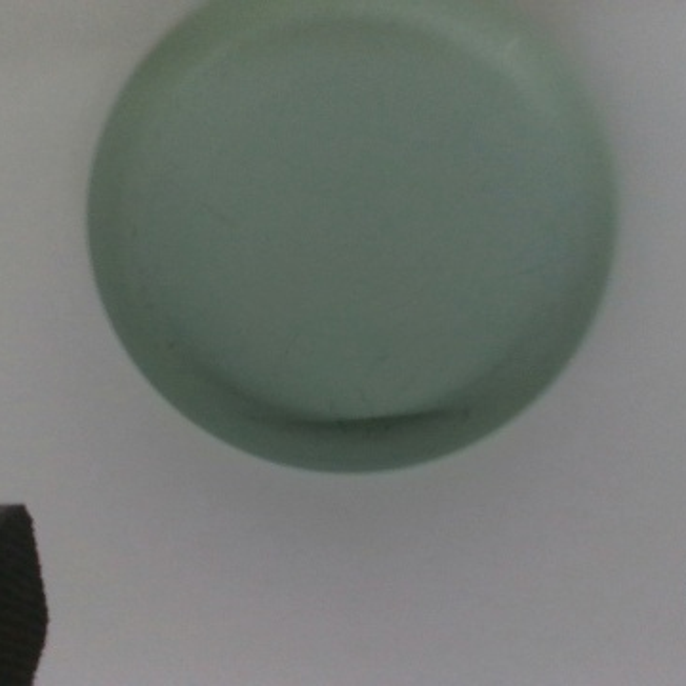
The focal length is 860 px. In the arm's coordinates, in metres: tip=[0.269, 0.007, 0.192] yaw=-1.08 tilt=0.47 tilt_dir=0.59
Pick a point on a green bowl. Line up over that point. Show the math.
Green bowl: at (355, 197)
Spot straight below the gripper: (382, 469)
Gap right in the image ~ -0.004 m
Gap up in the image ~ 0.100 m
Image right, in the arm's axes = (cos(yaw), sin(yaw)) = (cos(-1.08), sin(-1.08)) = (0.471, -0.882)
Image up, in the arm's axes = (-sin(yaw), cos(yaw)) = (0.882, 0.471)
Move = gap right * image right + gap up * image up = -0.004 * (0.471, -0.882) + 0.100 * (0.882, 0.471) = (0.086, 0.051) m
Goal = tip + move = (0.269, 0.007) + (0.086, 0.051) = (0.355, 0.058) m
Distance to move = sqrt(0.086**2 + 0.051**2) = 0.100 m
Lined up before moving (within 0.02 m)? 0.100 >= 0.02, so no
